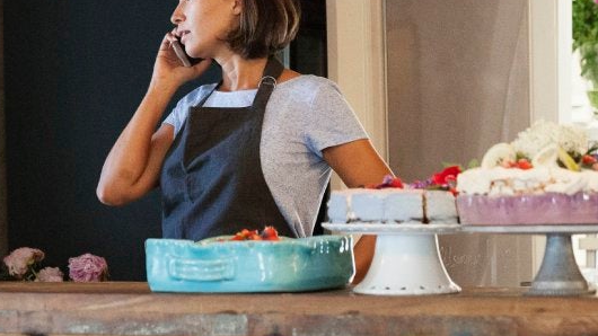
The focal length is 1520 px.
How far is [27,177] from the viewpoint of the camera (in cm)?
441

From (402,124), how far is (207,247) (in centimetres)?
220

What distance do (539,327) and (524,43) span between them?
2.56 metres

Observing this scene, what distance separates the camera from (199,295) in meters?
2.61

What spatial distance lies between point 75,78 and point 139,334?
1.86 metres

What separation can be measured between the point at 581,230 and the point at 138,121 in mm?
1019

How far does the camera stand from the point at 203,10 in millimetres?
2990

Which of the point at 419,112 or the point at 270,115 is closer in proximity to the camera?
the point at 270,115

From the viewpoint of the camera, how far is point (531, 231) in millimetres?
2538

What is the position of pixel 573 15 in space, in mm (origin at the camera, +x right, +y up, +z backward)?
(1009, 563, -5646)

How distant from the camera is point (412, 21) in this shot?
15.6 ft

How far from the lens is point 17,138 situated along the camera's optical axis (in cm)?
444

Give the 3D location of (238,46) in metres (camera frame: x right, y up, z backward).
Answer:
(-0.12, 0.24, -2.99)

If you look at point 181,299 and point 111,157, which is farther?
point 111,157

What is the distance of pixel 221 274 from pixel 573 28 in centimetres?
327

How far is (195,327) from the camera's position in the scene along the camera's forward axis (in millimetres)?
2627

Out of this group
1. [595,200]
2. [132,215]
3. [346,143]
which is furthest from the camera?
[132,215]

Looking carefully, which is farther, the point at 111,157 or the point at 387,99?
the point at 387,99

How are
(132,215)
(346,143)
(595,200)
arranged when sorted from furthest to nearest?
(132,215), (346,143), (595,200)

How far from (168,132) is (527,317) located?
95 cm

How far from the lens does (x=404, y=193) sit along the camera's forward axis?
254cm

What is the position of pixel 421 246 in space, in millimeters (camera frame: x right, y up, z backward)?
(206, -133, -2586)

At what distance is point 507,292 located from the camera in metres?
2.69
